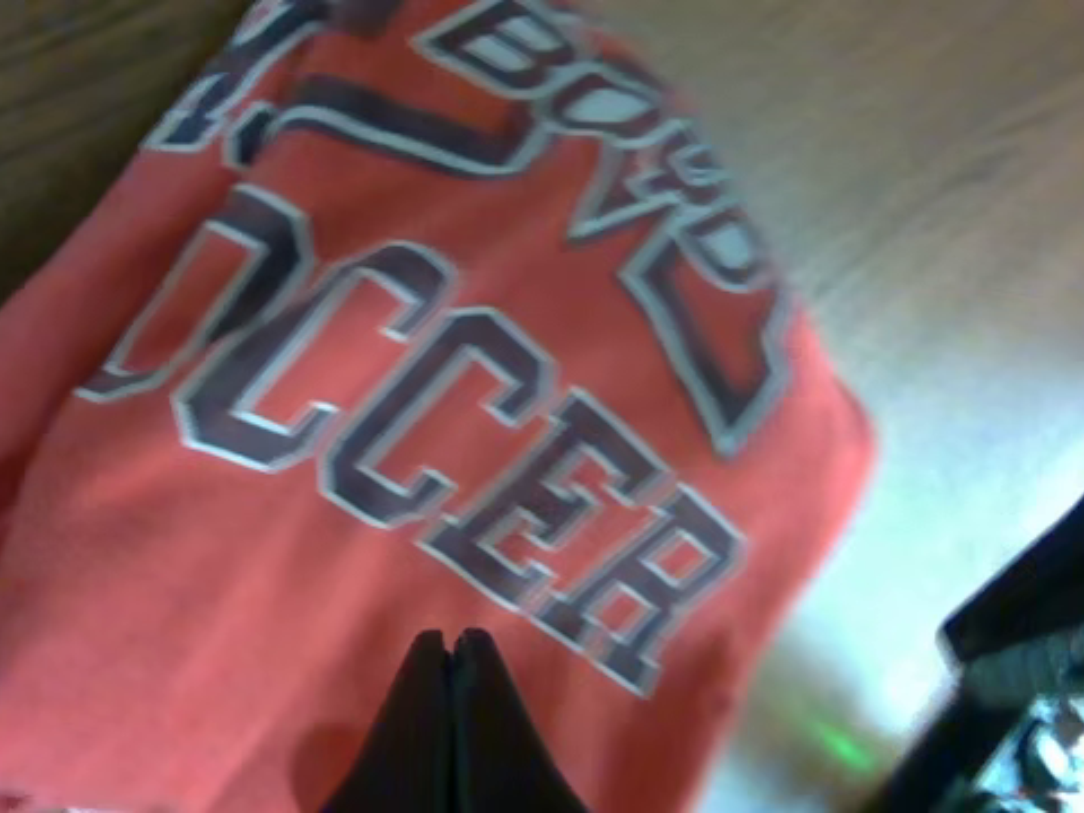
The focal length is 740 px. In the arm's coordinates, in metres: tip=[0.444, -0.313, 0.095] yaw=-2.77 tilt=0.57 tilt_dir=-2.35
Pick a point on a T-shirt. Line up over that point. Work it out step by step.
T-shirt: pixel (400, 387)
Where the gripper would land: (253, 464)
Offset right in the picture ≈ 0.022 m
Offset up in the picture ≈ 0.025 m
Picture right, in the arm's axes = (cos(yaw), sin(yaw)) = (cos(-2.77), sin(-2.77)) = (-0.932, -0.363)
Picture up, in the arm's axes = (-sin(yaw), cos(yaw)) = (0.363, -0.932)
Move = offset right * picture right + offset up * picture up = 0.022 * (-0.932, -0.363) + 0.025 * (0.363, -0.932) = (-0.011, -0.031) m
Goal = tip + move = (0.444, -0.313) + (-0.011, -0.031) = (0.433, -0.344) m
Distance to move = sqrt((-0.011)^2 + (-0.031)^2) = 0.033 m
Already lined up (within 0.02 m)? 0.033 >= 0.02, so no
